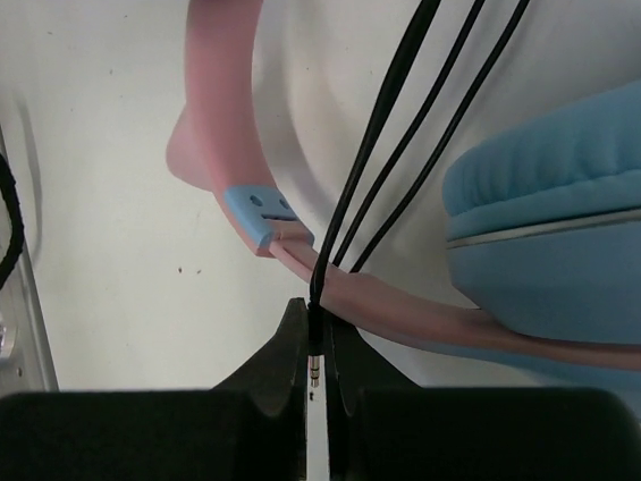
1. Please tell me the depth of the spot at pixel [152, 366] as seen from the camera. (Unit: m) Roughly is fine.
0.24
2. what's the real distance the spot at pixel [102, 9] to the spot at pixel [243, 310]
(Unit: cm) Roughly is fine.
21
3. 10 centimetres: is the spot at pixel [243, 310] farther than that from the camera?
yes
